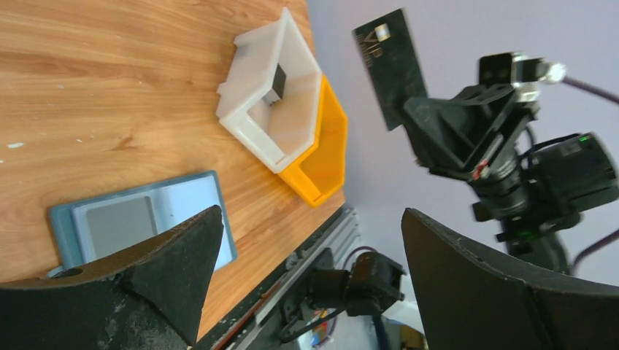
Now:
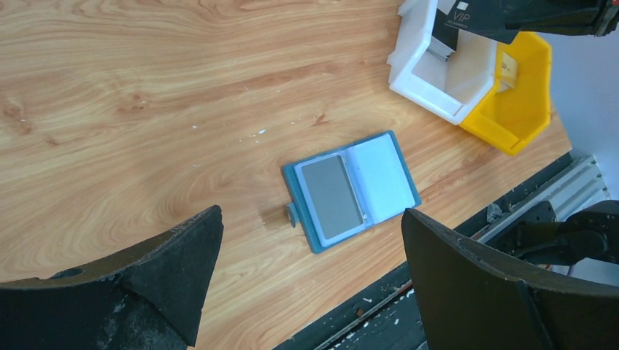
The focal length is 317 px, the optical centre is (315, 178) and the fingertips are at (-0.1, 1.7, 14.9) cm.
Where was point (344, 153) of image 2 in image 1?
[155, 194]
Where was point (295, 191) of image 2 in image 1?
[68, 248]
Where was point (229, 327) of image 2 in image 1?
out of view
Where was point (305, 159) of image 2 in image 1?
[94, 198]
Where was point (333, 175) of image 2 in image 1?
[135, 223]
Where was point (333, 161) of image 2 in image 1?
[139, 204]
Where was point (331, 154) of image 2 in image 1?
[136, 193]
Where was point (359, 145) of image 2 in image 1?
[176, 185]
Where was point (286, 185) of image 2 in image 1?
[52, 238]
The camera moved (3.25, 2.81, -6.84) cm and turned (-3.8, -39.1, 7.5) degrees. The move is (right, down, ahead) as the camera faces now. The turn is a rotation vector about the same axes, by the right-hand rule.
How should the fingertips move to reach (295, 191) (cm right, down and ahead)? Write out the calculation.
Same point in image 1: (68, 248)
Lens distortion: small
Corrected for the turn = (68, 248) rotated by (3.8, 39.1, -7.5) degrees = (329, 226)
Shift in y = 226 - 191 = 35 px
Pixels from centre = 226 - 178 = 48 px
Depth = (focal length * move down - pixels from centre * move ahead) / shift = (317 * 2.81 - 48 * (-6.84)) / 35 = (890.77 - (-328.32)) / 35 = 1219.09 / 35 = 34.8 cm
Right of the camera = (x - centre x) * depth / focal length = (295 - 315) * 34.8 / 317 = -2.2 cm
Down from the camera = (y - centre y) * depth / focal length = (191 - 178) * 34.8 / 317 = 1.4 cm
From the fingertips = (right, down, depth) - fingertips = (-2.2, 1.4, 34.8) - (-0.1, 1.7, 14.9) = (-2.1, -0.3, 19.9) cm
Between the fingers? no
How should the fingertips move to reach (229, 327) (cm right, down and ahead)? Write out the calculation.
Same point in image 1: out of view, so can't triangulate
Estimated depth ~ 30.0 cm
Right of the camera = (x - centre x) * depth / focal length = (229 - 315) * 30.0 / 317 = -8.1 cm
Down from the camera = (y - centre y) * depth / focal length = (327 - 178) * 30.0 / 317 = 14.1 cm
From the fingertips = (right, down, depth) - fingertips = (-8.1, 14.1, 30.0) - (-0.1, 1.7, 14.9) = (-8.0, 12.4, 15.1) cm
Between the fingers? no
